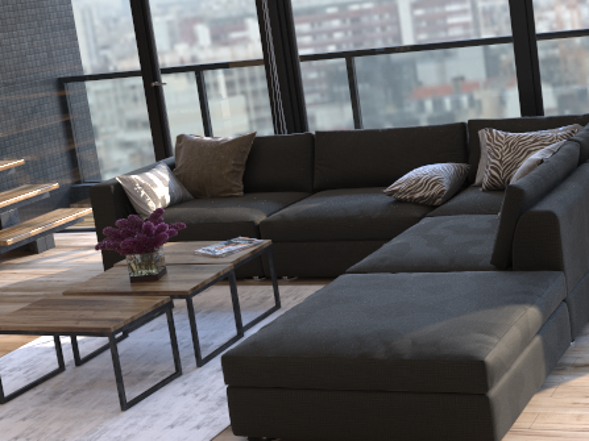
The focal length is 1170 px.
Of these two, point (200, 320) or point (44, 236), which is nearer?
point (200, 320)

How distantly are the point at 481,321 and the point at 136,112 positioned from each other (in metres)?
4.59

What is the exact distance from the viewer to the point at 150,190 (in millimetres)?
6801

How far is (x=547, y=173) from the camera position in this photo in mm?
4864

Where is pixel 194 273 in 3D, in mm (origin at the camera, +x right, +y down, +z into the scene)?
(-445, 235, 5363)

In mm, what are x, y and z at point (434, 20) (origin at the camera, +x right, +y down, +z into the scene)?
(840, -1209, 6967)

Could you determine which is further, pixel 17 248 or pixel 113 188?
pixel 17 248

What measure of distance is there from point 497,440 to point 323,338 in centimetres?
70

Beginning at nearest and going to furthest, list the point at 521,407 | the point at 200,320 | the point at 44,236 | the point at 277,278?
1. the point at 521,407
2. the point at 200,320
3. the point at 277,278
4. the point at 44,236

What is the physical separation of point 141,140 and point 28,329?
339cm

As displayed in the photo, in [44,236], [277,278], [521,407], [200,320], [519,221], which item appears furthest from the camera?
[44,236]

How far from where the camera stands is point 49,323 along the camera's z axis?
4.90m

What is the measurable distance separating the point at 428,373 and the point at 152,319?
2477mm

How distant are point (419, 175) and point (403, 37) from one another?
1.31 metres

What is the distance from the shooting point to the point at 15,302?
6826mm

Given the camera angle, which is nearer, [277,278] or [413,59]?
[277,278]

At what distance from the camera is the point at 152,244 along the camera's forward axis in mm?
5302

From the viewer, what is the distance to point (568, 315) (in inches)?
180

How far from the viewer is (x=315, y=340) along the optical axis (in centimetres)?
410

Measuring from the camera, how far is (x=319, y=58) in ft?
24.2

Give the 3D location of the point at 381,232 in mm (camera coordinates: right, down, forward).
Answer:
(448, 61, 6006)

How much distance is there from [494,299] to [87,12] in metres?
4.73

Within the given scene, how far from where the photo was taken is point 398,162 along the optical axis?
6621mm
